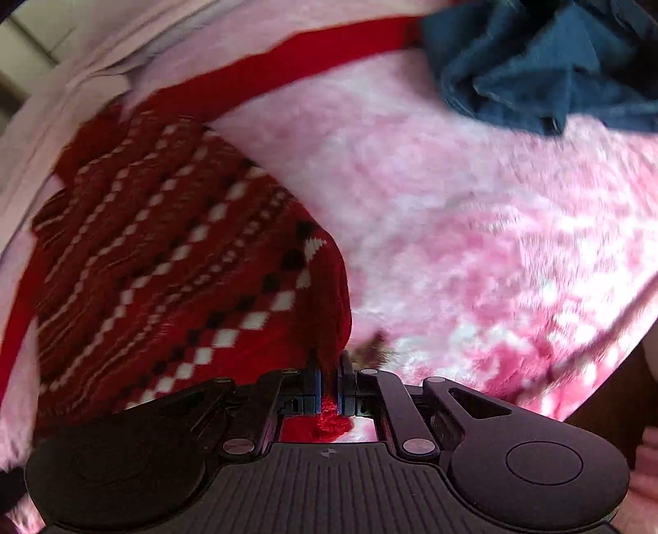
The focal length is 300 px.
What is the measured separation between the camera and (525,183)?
0.218 m

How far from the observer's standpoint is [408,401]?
77 millimetres

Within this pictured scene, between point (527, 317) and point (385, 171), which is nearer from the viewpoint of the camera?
point (527, 317)

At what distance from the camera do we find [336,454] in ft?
0.182

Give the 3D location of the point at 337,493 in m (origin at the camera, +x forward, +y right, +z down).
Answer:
(0.044, 0.003, 0.037)

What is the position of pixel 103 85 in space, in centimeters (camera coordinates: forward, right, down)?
(40.8, -45.7, -41.5)

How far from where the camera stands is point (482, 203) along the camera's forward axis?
222 millimetres

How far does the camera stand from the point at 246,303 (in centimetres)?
22.5

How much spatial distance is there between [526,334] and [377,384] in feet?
0.534

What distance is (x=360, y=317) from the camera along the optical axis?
0.729 ft

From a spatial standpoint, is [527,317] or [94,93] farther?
[94,93]

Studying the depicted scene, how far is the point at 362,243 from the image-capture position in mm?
243

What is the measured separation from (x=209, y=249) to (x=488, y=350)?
0.236m

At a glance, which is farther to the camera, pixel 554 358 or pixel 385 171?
pixel 385 171

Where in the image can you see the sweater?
(164, 267)

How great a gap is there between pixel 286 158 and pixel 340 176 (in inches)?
2.52

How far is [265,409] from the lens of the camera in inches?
2.89

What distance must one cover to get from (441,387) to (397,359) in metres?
0.126
